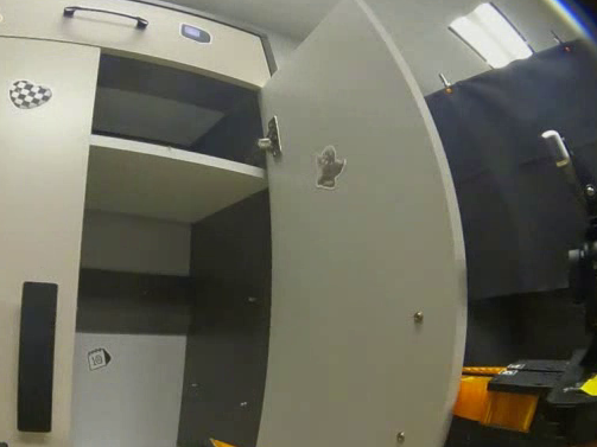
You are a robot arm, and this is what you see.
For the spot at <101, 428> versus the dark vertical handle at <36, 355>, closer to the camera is the dark vertical handle at <36, 355>.
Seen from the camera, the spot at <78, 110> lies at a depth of 32.4 cm.
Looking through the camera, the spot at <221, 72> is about 47.3 cm away.
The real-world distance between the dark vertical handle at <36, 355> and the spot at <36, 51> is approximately 36.7 cm.
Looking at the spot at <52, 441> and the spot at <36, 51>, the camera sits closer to the spot at <52, 441>.
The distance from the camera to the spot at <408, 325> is 28.4 cm.
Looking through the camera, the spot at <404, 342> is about 28.3 cm away.
